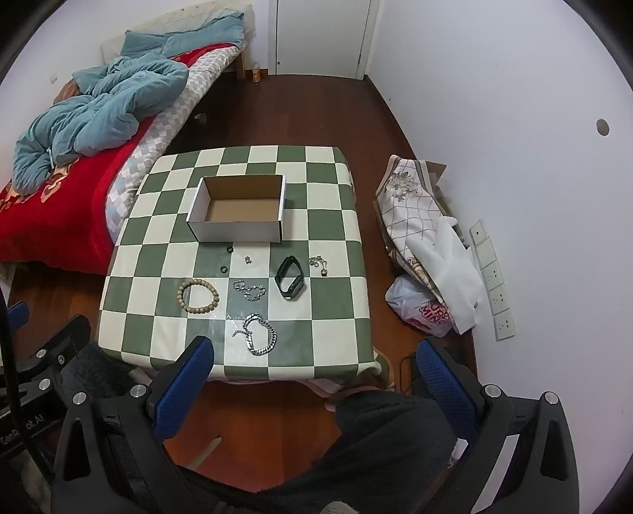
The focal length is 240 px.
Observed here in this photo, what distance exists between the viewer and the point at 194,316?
15.75 inches

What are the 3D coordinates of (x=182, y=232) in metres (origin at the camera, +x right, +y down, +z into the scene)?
(-0.288, -0.079, 0.473)

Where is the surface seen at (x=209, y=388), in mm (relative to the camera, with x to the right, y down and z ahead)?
(-365, 417, 720)

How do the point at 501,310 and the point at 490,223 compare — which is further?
the point at 490,223

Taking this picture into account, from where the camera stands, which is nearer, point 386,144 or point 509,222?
point 509,222

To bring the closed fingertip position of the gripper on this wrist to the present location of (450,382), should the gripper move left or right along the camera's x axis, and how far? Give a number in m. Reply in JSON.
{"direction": "right", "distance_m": 0.049}

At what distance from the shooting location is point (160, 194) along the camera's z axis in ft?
1.690

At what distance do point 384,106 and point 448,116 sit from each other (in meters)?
0.910

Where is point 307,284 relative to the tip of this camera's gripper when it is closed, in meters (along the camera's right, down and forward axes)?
(-0.015, -0.008, 0.318)

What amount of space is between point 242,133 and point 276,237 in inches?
48.48

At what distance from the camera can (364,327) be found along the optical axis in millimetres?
421

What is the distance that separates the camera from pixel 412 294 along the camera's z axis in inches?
31.94

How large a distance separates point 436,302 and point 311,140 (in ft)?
3.760

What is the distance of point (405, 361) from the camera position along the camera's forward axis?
0.817 meters

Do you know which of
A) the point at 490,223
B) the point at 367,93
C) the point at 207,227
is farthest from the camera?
the point at 367,93

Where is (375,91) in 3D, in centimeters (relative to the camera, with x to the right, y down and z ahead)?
(53.7, -156.0, 168.9)

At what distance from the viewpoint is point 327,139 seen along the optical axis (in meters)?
1.347

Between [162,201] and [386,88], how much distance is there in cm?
185.4

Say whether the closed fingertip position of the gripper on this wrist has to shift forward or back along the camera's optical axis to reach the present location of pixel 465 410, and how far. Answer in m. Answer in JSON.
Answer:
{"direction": "back", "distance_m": 0.068}

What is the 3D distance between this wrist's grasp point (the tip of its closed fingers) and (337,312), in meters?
0.305

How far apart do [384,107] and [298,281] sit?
1.809 metres

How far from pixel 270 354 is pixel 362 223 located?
2.720ft

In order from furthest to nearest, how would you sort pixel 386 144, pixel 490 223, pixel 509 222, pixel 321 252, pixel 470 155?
1. pixel 386 144
2. pixel 470 155
3. pixel 490 223
4. pixel 509 222
5. pixel 321 252

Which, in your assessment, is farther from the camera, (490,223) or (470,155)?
(470,155)

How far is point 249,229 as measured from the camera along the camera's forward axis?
43.6cm

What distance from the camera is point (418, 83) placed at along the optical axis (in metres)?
1.018

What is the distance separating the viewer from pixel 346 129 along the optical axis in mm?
1419
